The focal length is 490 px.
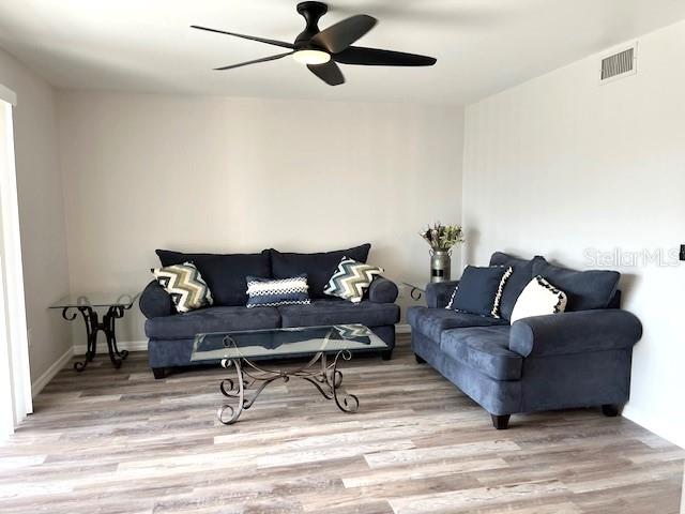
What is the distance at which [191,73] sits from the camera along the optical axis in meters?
3.93

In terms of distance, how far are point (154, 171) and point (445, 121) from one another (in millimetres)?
3048

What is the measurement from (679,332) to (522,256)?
1603 millimetres

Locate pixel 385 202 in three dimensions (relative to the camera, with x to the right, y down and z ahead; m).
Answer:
(0.46, -0.58, 5.27)

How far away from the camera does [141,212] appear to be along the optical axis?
475cm

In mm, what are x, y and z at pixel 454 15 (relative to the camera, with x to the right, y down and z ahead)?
(620, -1337, 2738)

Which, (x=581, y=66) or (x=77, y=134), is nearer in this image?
(x=581, y=66)

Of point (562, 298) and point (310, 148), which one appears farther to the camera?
point (310, 148)

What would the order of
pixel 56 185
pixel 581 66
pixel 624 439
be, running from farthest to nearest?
pixel 56 185
pixel 581 66
pixel 624 439

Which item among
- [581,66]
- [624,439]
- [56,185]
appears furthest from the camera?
[56,185]

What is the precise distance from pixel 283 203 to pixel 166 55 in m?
1.92

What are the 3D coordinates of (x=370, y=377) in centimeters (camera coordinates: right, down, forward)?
(23, 97, 400)

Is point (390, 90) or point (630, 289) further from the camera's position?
point (390, 90)

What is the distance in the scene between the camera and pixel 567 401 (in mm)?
3115

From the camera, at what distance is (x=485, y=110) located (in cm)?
495

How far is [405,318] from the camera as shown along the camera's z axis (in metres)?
5.40

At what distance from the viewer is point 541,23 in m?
2.87

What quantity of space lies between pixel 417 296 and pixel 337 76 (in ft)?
9.48

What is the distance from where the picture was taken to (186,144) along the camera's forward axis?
188 inches

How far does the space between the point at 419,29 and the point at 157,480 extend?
2902 millimetres

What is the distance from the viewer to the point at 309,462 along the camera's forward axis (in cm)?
268

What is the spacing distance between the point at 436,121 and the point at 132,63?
3.05 metres

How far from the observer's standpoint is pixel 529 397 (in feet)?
9.96
